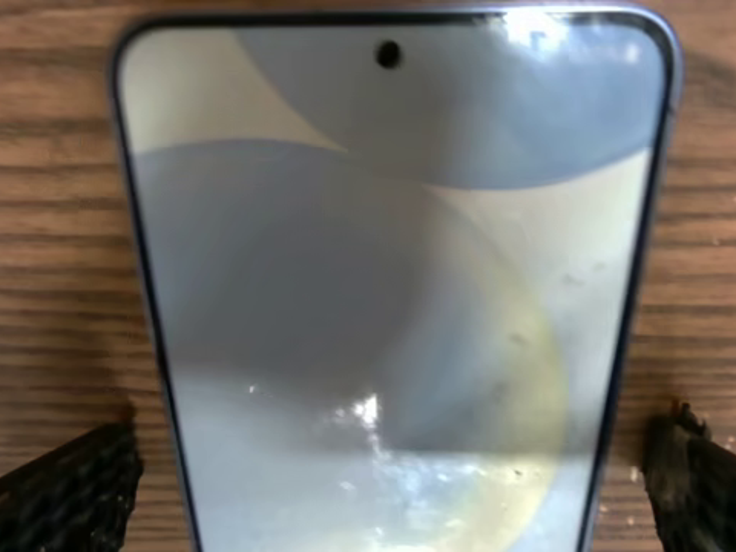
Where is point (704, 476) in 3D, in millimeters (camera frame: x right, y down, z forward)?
(53, 32, 77)

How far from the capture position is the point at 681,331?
0.087 metres

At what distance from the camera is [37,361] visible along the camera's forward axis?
0.299 feet

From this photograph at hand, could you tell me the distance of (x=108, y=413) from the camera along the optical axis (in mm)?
95

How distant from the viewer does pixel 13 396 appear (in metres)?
0.094

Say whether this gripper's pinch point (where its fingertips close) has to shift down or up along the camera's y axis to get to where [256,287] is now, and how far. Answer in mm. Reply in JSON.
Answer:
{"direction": "up", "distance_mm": 32}

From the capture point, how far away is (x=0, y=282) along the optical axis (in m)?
0.086

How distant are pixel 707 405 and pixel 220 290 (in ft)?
0.302

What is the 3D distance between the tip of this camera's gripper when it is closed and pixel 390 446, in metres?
0.005

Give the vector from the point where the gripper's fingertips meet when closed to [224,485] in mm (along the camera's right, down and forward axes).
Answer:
(-29, 8, 6)

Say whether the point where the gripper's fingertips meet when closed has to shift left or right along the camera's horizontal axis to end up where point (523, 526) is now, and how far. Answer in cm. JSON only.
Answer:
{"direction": "right", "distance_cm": 3.3}

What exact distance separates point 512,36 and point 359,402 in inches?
2.60

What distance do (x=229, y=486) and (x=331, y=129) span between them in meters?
0.073

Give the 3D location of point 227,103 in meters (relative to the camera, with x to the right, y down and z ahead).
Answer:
(-0.021, -0.026, 0.075)

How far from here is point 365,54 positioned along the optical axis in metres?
0.072

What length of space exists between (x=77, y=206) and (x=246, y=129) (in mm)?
31

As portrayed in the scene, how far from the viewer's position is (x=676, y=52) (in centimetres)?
7.1

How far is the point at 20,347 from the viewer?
90mm

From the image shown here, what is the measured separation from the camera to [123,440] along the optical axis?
0.091 meters

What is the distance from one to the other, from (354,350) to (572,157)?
48 mm

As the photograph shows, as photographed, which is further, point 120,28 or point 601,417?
point 601,417

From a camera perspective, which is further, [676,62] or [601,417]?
[601,417]

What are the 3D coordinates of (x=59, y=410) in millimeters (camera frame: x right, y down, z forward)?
(-59, 26, 95)

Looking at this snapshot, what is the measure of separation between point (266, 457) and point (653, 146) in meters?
0.088
